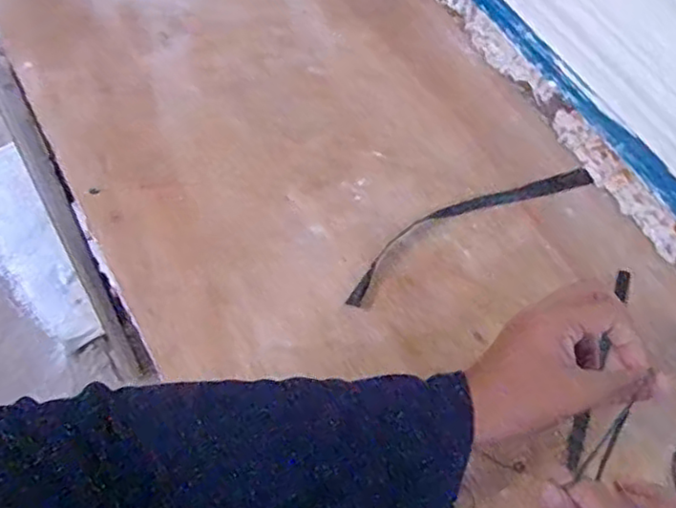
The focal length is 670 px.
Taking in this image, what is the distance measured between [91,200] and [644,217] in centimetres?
41.8

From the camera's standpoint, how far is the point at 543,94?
55.9 cm

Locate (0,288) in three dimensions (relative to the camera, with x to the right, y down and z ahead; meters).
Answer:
(-0.667, 0.069, 1.328)

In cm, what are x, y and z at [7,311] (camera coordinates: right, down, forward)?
(-64.5, 11.3, 130.8)

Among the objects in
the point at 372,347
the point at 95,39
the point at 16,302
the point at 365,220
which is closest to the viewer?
the point at 372,347

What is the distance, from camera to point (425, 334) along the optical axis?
1.524 feet

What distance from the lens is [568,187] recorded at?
545 mm

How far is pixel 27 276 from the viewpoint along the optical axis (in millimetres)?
1341

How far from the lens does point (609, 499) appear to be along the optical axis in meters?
0.312

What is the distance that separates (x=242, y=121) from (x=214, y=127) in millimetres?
24

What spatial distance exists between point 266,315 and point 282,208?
3.53 inches

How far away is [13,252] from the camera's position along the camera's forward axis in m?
1.359

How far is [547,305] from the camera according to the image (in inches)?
15.19

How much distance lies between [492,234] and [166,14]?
358 millimetres

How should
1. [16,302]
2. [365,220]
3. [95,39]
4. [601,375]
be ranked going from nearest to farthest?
[601,375], [365,220], [95,39], [16,302]

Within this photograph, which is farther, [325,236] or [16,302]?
[16,302]

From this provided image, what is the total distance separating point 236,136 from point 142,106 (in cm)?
8.4

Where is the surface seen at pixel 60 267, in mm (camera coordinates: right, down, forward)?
(-555, 28, 1344)

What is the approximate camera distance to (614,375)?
363 millimetres

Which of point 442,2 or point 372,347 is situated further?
point 442,2

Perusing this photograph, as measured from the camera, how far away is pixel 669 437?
0.445 metres

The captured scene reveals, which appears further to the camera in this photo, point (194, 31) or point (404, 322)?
point (194, 31)

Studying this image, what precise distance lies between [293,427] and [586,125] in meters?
0.337
